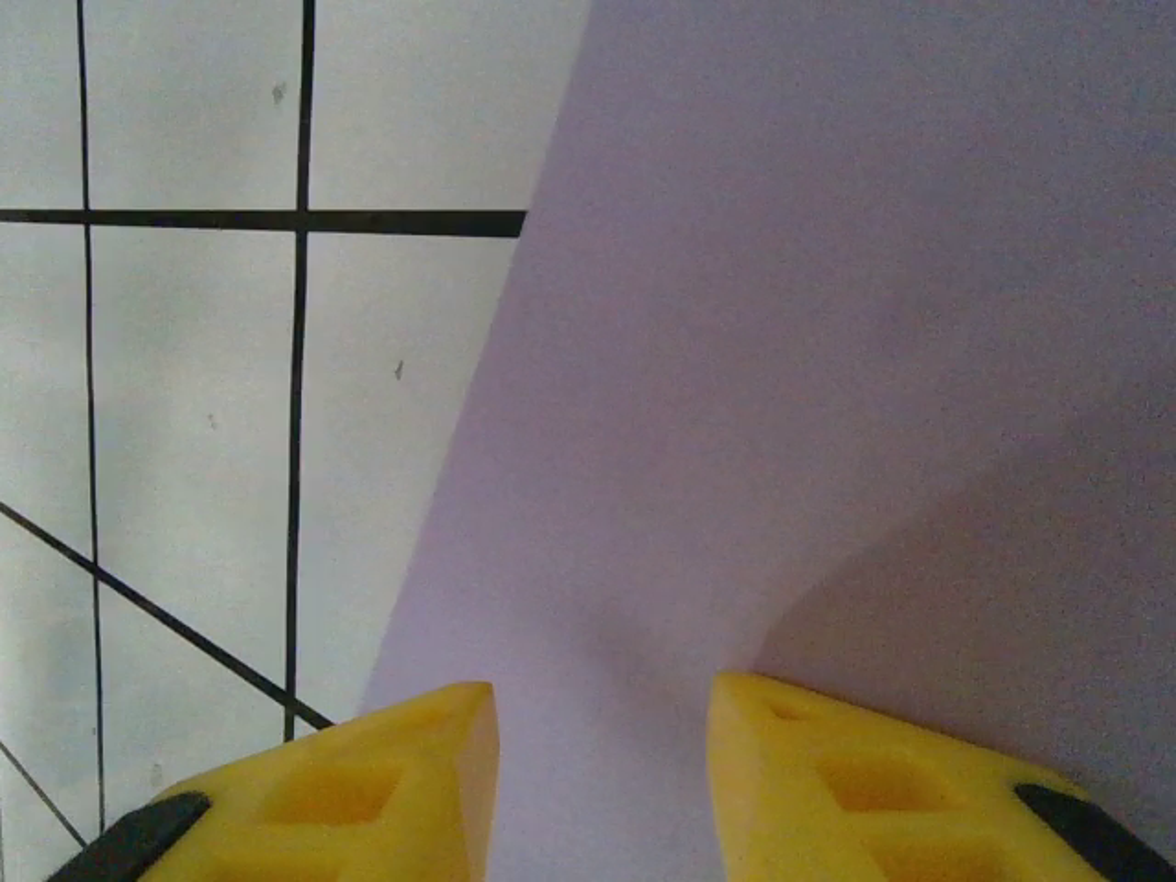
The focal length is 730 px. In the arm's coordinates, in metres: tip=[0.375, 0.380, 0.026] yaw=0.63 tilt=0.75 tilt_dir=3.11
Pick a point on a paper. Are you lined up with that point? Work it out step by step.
Paper: pixel (774, 331)
Spot straight below the gripper: (644, 693)
Offset right in the image ~ 0.020 m
Offset up in the image ~ 0.048 m
Image right, in the arm's axes = (cos(yaw), sin(yaw)) = (cos(0.63), sin(0.63)) = (0.808, 0.589)
Image up, in the arm's axes = (-sin(yaw), cos(yaw)) = (-0.589, 0.808)
Move = offset right * image right + offset up * image up = 0.020 * (0.808, 0.589) + 0.048 * (-0.589, 0.808) = (-0.012, 0.051) m
Target = tip + move = (0.375, 0.380) + (-0.012, 0.051) = (0.363, 0.431) m
Distance to move = sqrt((-0.012)**2 + 0.051**2) = 0.052 m
Lined up (within 0.02 m)? 0.052 >= 0.02, so no
